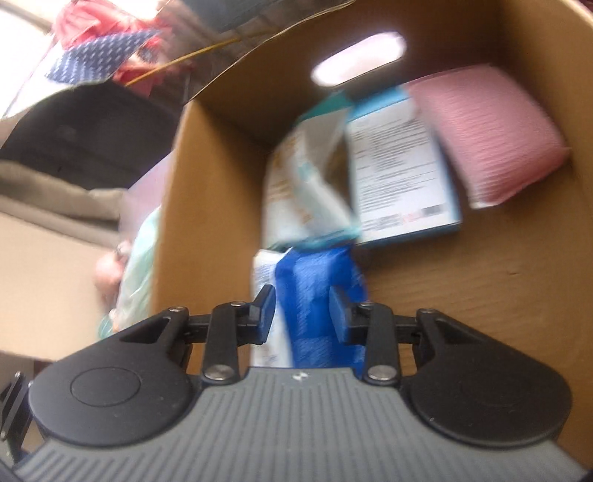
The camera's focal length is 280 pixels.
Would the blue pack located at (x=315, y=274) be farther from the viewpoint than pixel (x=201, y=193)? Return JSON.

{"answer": false}

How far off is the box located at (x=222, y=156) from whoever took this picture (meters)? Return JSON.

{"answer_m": 0.211}

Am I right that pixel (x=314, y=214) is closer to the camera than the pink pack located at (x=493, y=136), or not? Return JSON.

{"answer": false}

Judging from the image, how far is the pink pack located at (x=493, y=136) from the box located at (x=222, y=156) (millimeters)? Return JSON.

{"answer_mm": 195}

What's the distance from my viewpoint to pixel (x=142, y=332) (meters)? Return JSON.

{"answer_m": 0.070}

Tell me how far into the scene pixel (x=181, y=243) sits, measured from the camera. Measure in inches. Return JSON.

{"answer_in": 6.4}

